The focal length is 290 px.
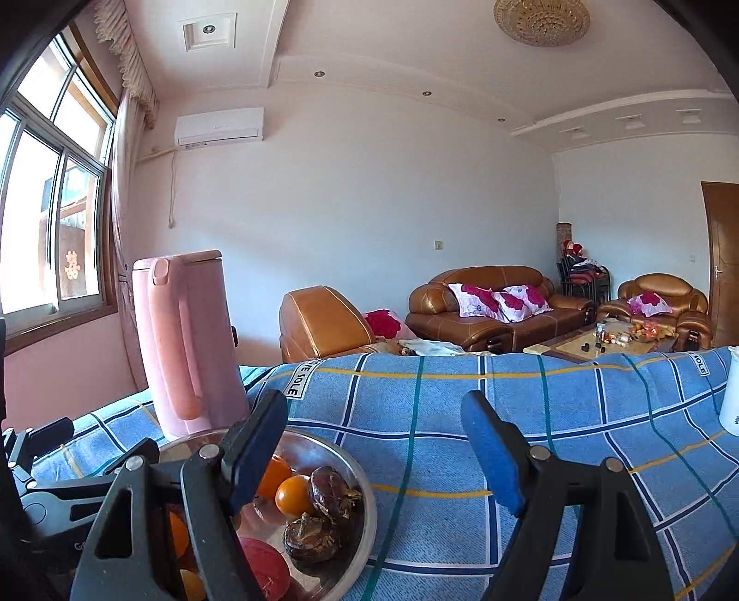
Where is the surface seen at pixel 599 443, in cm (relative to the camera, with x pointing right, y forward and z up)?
(24.8, 21.3, -13.6)

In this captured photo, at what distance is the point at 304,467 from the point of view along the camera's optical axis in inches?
9.40

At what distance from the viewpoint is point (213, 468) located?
0.063m

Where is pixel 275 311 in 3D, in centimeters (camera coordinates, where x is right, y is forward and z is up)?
(-83.0, 232.2, 5.8)

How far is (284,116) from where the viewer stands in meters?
2.028

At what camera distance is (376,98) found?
2.317m

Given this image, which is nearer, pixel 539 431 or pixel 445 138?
pixel 539 431

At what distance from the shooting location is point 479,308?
2.262 m

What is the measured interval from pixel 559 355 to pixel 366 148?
7.862ft

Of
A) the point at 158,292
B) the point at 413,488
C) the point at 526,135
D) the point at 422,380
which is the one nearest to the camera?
the point at 158,292

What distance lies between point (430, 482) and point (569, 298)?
355.0 centimetres

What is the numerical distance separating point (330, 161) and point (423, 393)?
2.524m

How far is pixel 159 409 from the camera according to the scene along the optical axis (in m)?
0.270

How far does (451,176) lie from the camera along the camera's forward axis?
2.795 metres

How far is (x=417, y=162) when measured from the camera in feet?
8.574

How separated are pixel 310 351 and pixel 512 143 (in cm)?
394.1

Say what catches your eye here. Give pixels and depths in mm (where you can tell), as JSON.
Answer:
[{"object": "white container", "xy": [732, 397]}, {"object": "blue checked cloth", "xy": [577, 416], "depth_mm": 250}]

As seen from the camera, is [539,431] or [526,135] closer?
[539,431]
